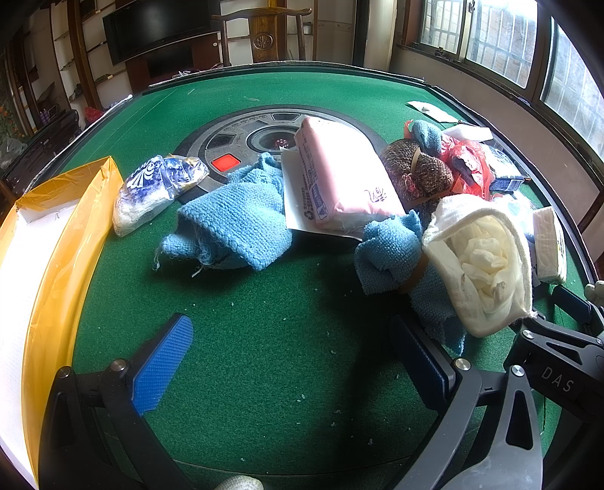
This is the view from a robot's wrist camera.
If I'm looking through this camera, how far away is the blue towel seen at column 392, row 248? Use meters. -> roughly 0.100 m
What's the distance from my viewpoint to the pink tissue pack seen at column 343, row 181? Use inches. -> roughly 4.3 in
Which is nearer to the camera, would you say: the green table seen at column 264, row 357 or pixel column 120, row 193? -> the green table seen at column 264, row 357
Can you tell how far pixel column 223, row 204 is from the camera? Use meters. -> roughly 0.104 m
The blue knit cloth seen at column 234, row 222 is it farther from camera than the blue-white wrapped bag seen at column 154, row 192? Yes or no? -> no
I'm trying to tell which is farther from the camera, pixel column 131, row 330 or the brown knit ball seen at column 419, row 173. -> the brown knit ball seen at column 419, row 173
